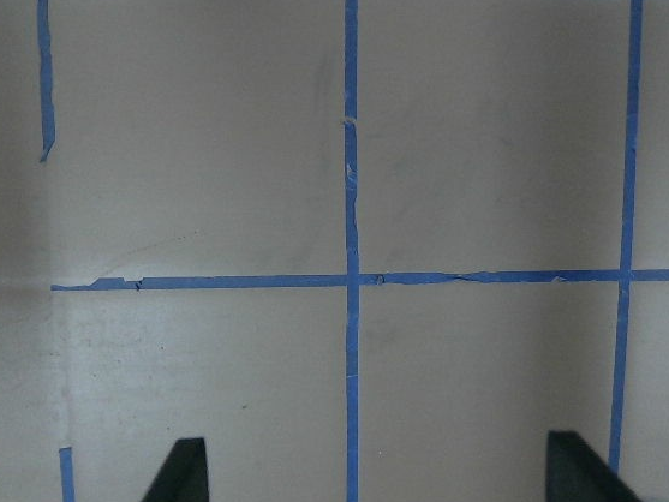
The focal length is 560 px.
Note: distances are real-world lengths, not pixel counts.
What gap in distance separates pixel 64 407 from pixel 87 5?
1.087ft

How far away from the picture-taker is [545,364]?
49.0 centimetres

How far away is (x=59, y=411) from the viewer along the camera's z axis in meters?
0.474

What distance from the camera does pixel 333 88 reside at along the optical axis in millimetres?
451

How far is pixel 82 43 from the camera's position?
1.435 ft

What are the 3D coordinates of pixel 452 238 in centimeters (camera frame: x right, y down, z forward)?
(10.0, -1.1, 47.2)

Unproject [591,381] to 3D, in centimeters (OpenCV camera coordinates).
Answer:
(22.9, 11.6, 49.4)

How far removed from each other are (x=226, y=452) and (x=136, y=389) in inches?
3.72

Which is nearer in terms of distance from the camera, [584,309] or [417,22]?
[417,22]

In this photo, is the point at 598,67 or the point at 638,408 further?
the point at 638,408

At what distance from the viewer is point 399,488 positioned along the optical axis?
498 millimetres

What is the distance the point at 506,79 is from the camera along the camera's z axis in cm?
45.7

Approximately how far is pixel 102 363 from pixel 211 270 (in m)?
0.122

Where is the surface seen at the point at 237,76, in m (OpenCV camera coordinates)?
(-0.079, -0.141, 0.447)

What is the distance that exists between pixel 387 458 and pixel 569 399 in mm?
171

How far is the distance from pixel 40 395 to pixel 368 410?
280mm

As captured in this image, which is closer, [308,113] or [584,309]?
[308,113]

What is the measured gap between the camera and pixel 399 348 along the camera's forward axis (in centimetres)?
48.2

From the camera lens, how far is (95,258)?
18.09 inches

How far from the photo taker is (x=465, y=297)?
0.479 m

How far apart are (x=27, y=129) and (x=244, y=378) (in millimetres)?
270
